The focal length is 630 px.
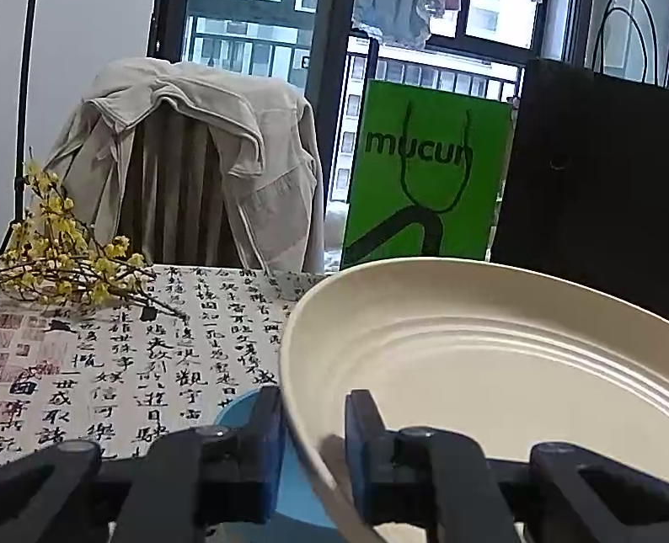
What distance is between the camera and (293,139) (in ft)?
4.665

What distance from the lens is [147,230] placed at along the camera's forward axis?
56.66 inches

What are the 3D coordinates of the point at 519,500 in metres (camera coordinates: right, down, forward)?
(0.029, 0.036, 0.092)

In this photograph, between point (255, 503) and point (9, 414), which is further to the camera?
point (9, 414)

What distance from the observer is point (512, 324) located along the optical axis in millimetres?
245

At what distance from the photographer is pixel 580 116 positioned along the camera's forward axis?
706mm

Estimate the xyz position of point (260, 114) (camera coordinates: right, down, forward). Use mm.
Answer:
(-166, -354, 1392)

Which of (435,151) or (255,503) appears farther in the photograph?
(435,151)

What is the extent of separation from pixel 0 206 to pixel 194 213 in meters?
0.809

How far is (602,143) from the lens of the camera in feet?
2.321

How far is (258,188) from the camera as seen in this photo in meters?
1.410

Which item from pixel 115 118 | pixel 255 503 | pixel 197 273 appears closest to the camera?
pixel 255 503

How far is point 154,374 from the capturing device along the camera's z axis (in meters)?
0.557

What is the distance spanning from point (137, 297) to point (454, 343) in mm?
552

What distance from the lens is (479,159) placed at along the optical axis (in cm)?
74.1

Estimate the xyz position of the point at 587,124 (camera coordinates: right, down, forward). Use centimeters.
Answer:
(30.7, -17.6, 70.6)

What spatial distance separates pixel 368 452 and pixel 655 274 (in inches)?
28.93

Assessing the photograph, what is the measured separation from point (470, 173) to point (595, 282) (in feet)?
0.697

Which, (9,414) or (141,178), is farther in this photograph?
(141,178)

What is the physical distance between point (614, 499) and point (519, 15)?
4.404 m

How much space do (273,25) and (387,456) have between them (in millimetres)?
2344

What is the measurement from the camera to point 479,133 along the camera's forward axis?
733mm

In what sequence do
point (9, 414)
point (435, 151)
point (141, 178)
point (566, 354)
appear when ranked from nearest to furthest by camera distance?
point (566, 354) < point (9, 414) < point (435, 151) < point (141, 178)
